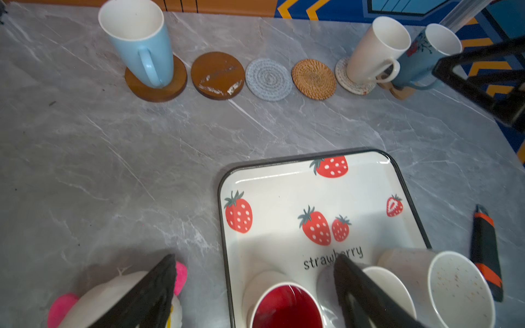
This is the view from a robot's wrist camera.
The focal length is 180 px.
Lining up the fingers on the red-inside cup means moving them 46 mm to the right and 206 mm down.
The left/right gap between the gripper fingers and the brown coaster near 217,71 measures 73 mm to the left.
Along the gripper's pointing direction, the brown coaster near 217,71 lies ahead of the fingertips by 355 mm.
The red-inside cup lies at roughly 261 mm from the camera.
